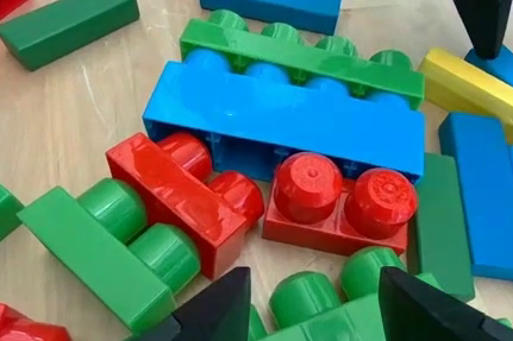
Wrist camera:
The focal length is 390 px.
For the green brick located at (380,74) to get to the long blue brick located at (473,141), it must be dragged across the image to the right.
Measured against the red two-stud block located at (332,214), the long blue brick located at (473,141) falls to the right in the image.
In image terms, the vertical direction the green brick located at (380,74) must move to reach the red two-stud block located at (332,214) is down.
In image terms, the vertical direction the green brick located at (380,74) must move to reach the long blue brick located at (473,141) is down.
